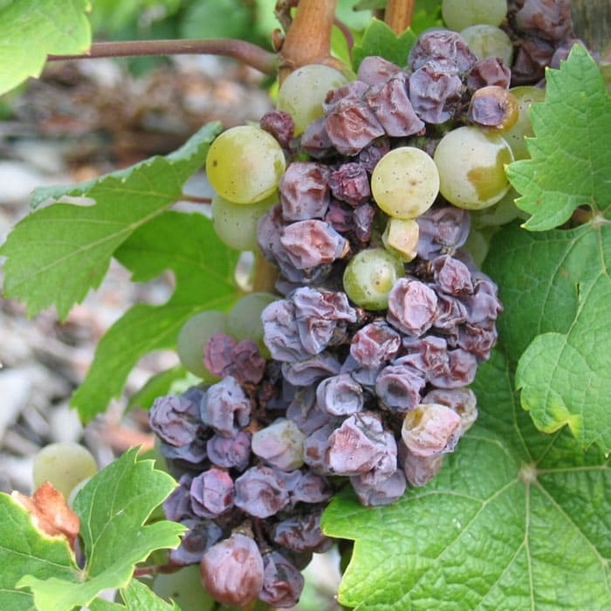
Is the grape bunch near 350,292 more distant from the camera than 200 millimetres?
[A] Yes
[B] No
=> [A]
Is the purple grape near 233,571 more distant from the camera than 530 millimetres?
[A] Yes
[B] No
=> [B]
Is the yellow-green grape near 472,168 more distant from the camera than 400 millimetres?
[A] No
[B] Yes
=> [A]
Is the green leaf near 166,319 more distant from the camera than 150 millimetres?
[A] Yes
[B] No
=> [A]
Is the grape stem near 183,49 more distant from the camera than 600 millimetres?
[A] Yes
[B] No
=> [B]
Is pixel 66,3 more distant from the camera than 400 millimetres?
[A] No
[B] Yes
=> [A]
